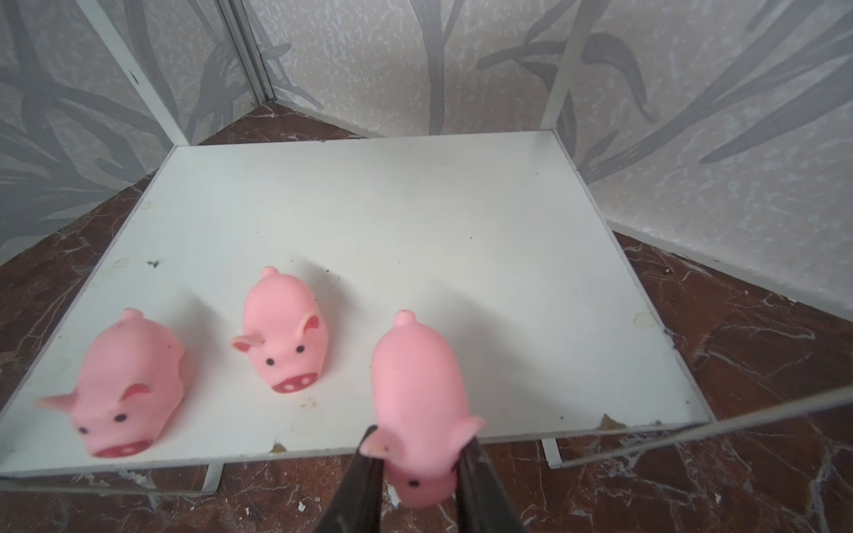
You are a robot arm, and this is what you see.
**With left and right reversed by mistake, which of the small pink rubbery toy pig at (428, 426) or the tiny pink pig at (282, 341) would be picked as 'the one on the right'?**
The tiny pink pig

**Suppose the small pink rubbery toy pig at (428, 426) and the tiny pink pig at (282, 341) switched positions. On which side of the small pink rubbery toy pig at (428, 426) would the tiny pink pig at (282, 341) then be, right or left?**
Right

